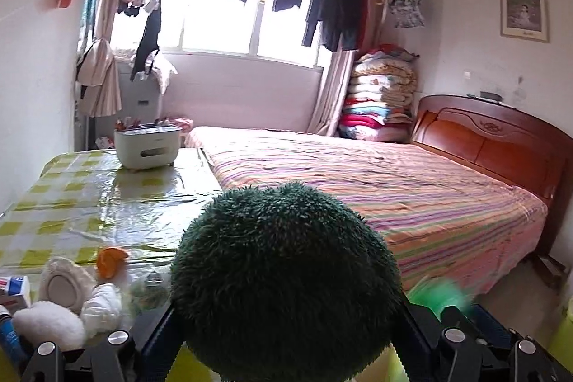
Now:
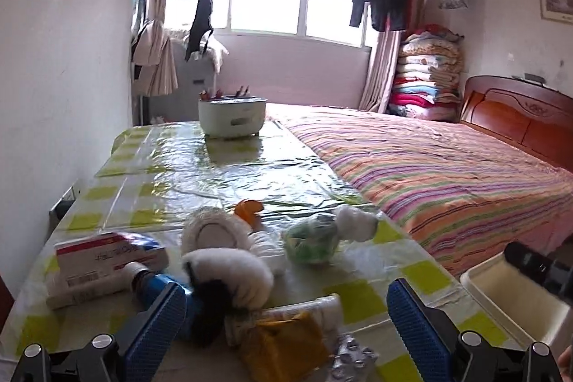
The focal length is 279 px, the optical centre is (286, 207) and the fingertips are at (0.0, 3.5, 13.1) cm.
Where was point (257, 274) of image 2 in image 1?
[57, 335]
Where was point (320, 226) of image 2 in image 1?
[150, 285]
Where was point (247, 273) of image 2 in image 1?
[46, 333]
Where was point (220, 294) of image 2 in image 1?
[29, 348]
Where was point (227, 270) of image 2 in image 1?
[32, 329]
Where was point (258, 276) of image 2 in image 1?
[58, 337]
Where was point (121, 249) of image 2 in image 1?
out of view
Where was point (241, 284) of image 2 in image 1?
[42, 343]
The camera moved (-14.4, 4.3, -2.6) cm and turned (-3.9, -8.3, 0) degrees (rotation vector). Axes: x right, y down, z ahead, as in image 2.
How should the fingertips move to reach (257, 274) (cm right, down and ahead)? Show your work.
Match in image 1: (57, 335)
Lens distortion: too large to triangulate
Depth ≈ 21.4 cm
Right of the camera ≈ -2.2 cm
Down from the camera ≈ 5.3 cm
From the fingertips = (right, down, depth) - fingertips = (-2.2, 5.3, 21.4) - (0.0, 3.5, 13.1) = (-2.2, 1.8, 8.3) cm
Between the fingers? no
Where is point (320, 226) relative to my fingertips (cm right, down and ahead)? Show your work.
Match in image 1: (150, 285)
Lens distortion: too large to triangulate
Depth ≈ 31.3 cm
Right of the camera = (x - centre x) × depth / focal length = (320 - 286) × 31.3 / 279 = 3.8 cm
Down from the camera = (y - centre y) × depth / focal length = (226 - 207) × 31.3 / 279 = 2.1 cm
From the fingertips = (right, down, depth) - fingertips = (3.8, 2.1, 31.3) - (0.0, 3.5, 13.1) = (3.8, -1.4, 18.2) cm
Between the fingers? no
